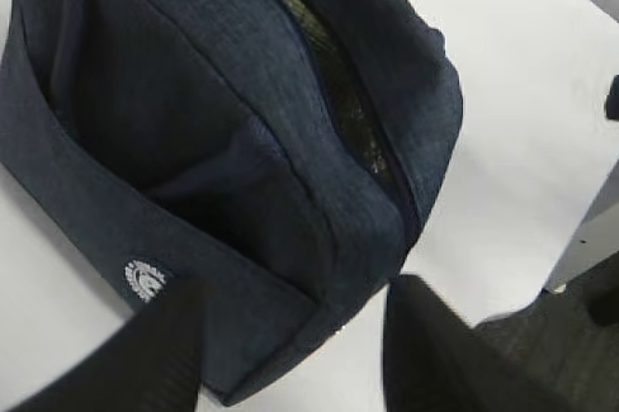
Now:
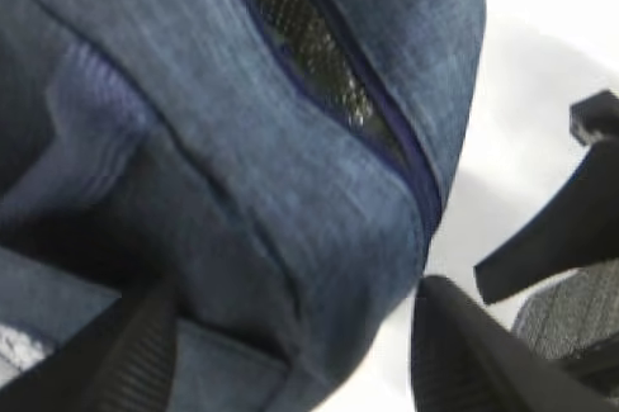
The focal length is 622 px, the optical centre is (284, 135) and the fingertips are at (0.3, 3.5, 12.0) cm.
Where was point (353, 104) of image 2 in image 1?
[372, 158]
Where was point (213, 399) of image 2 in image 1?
[266, 323]
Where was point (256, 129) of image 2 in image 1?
[324, 167]
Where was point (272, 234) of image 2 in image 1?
[330, 219]
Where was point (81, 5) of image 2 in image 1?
[256, 97]
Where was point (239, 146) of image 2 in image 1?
[317, 174]
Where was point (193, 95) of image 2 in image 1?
[299, 146]
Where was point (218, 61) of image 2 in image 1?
[308, 129]
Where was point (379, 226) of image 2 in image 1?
[382, 229]
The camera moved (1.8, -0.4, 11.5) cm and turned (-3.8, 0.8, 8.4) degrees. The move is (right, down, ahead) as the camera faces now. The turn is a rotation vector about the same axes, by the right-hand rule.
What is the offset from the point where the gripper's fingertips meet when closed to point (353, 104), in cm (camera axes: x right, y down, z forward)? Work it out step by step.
Match in image 1: (372, 158)
Lens distortion: small, but the parallax is too slight for a reliable depth
Estimated depth ≈ 17.6 cm
Right of the camera = (x - centre x) × depth / focal length = (353 - 284) × 17.6 / 622 = 2.0 cm
Down from the camera = (y - centre y) × depth / focal length = (104 - 135) × 17.6 / 622 = -0.9 cm
Offset = (right, down, depth) - fingertips = (2.0, -0.9, 17.6) - (0.3, 3.5, 12.0) = (1.7, -4.4, 5.6) cm
Would the fingertips close on that exact spot? no
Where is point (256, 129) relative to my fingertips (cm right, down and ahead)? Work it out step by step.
Match in image 1: (324, 167)
Lens distortion: small
Without the rotation = (324, 167) rotated by (3.8, -0.8, -8.4) degrees = (317, 120)
Disparity in x = 317 - 256 = 61 px
Pixels from centre = 317 - 284 = 33 px
Depth = (focal length × move right - pixels from centre × move ahead) / disparity = (622 × 1.8 - 33 × 11.5) / 61 = (1119.6 - 379.5) / 61 = 740.1 / 61 = 12.1 cm
Right of the camera = (x - centre x) × depth / focal length = (256 - 284) × 12.1 / 622 = -0.5 cm
Down from the camera = (y - centre y) × depth / focal length = (129 - 135) × 12.1 / 622 = -0.1 cm
Offset = (right, down, depth) - fingertips = (-0.5, -0.1, 12.1) - (0.3, 3.5, 12.0) = (-0.8, -3.6, 0.1) cm
Would the fingertips close on that exact spot? no
